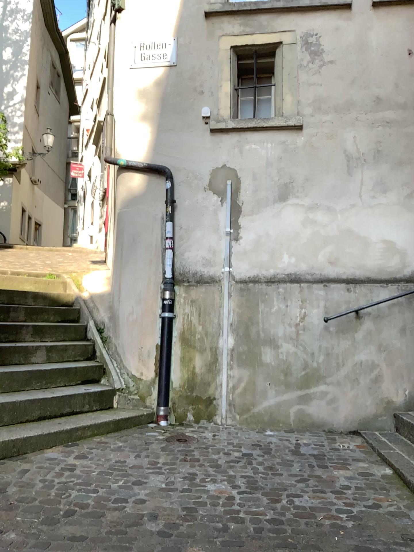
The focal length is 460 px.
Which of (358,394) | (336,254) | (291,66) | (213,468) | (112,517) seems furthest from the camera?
(291,66)

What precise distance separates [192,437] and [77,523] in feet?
4.74

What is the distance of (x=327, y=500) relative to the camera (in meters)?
2.54

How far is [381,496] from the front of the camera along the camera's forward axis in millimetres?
2609

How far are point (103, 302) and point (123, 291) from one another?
39cm

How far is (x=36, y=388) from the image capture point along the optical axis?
12.9ft

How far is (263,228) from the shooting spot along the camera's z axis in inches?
175

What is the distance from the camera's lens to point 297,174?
14.8 feet

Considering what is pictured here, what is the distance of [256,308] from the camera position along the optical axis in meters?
4.28

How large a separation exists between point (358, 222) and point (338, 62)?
1612mm

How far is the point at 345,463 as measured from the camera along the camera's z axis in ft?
10.2

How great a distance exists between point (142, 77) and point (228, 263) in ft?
7.21

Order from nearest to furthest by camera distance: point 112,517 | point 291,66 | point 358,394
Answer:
point 112,517 < point 358,394 < point 291,66

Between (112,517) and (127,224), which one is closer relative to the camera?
(112,517)

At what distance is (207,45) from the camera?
475 cm

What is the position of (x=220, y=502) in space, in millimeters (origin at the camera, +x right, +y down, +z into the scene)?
(65, 1229, 2498)

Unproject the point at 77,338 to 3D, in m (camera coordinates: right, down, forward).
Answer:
(-1.36, 0.67, 4.85)

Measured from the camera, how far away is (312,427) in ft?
13.0

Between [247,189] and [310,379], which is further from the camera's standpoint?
[247,189]

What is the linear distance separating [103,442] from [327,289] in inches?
91.5

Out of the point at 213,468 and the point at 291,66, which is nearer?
the point at 213,468

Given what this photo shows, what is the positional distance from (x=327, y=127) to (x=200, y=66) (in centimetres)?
144

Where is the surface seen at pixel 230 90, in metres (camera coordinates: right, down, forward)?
(0.23, -1.86, 4.70)
